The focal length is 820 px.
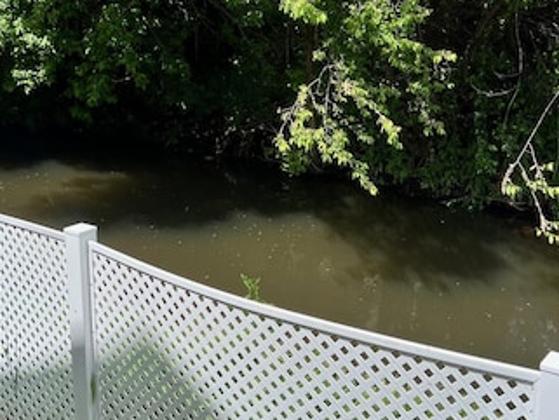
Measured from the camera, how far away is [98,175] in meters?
10.4

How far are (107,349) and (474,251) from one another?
5.41 metres

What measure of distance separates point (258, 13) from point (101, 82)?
2.08 meters

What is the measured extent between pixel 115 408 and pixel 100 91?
276 inches

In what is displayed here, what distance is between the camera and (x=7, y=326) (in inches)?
136

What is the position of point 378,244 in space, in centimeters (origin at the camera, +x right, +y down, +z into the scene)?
(97, 34, 819)

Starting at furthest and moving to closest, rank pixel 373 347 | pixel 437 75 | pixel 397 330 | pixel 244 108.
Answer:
1. pixel 244 108
2. pixel 437 75
3. pixel 397 330
4. pixel 373 347

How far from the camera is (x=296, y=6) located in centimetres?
683

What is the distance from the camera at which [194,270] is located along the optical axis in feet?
24.7

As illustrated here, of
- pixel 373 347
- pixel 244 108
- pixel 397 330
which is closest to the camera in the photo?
pixel 373 347

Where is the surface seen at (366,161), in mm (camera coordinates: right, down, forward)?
(962, -546, 9164)

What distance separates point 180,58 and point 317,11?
3618mm

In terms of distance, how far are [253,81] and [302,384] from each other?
778 centimetres

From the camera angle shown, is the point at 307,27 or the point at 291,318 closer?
the point at 291,318

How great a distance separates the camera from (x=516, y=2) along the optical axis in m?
8.03

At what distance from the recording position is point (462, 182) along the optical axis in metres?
8.93

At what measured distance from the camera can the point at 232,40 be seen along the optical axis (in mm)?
10072

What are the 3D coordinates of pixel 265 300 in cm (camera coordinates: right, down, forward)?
(-12, 75, 691)

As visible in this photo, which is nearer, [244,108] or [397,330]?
[397,330]

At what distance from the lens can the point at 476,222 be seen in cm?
858

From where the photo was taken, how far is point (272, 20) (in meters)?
9.49

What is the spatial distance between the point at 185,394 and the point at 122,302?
0.40 metres

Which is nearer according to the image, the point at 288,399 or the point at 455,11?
the point at 288,399
